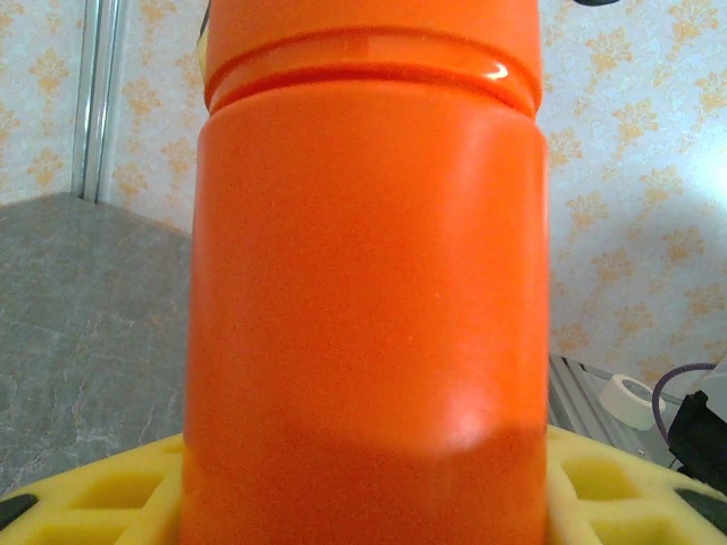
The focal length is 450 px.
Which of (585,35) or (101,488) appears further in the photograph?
(585,35)

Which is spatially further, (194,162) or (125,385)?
(194,162)

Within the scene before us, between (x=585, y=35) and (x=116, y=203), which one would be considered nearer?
(x=585, y=35)

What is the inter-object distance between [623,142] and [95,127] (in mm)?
721

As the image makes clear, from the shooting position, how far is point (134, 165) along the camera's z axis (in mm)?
661

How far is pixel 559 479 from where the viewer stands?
0.06m

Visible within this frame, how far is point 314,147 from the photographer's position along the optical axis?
2.01 inches

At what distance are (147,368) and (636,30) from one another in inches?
25.90

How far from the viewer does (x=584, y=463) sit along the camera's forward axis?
0.07 meters

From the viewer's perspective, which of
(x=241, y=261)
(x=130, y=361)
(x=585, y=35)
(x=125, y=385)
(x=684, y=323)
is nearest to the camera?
(x=241, y=261)

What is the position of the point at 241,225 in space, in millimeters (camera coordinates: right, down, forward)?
(-14, -6, 54)

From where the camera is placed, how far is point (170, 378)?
1.242 feet

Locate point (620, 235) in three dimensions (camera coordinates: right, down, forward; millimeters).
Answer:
(366, -53, 619)

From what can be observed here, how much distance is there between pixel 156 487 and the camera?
69mm

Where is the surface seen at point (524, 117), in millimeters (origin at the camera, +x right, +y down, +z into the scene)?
(22, -20, 58)

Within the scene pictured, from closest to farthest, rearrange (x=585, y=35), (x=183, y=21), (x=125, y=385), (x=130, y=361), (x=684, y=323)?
(x=125, y=385) < (x=130, y=361) < (x=585, y=35) < (x=183, y=21) < (x=684, y=323)

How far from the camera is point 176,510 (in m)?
0.06

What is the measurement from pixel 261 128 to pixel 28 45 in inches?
25.08

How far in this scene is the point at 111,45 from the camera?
0.59 m

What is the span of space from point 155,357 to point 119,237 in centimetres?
24.7

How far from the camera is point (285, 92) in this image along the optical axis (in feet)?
0.17

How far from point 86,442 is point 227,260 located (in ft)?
1.04

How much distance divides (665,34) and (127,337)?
2.259 feet
